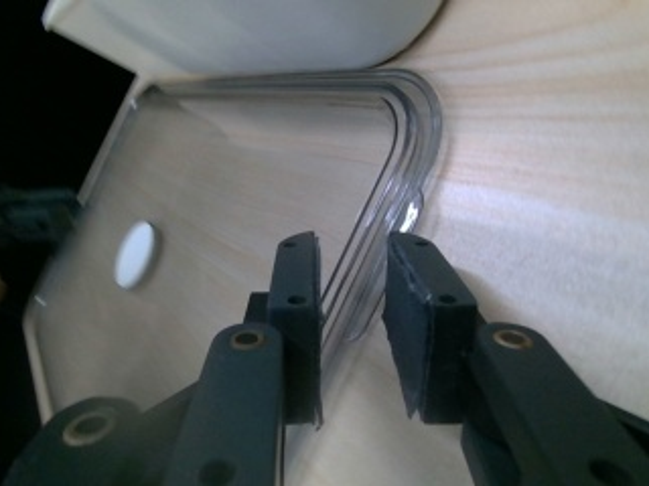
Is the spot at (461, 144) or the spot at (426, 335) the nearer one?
the spot at (426, 335)
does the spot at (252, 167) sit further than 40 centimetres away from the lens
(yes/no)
no
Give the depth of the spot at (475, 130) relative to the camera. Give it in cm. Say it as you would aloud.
eleven centimetres
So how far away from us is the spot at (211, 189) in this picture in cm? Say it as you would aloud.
twenty centimetres
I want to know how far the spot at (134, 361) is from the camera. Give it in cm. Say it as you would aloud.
nineteen centimetres
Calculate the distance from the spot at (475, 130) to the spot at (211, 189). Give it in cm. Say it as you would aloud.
twelve centimetres
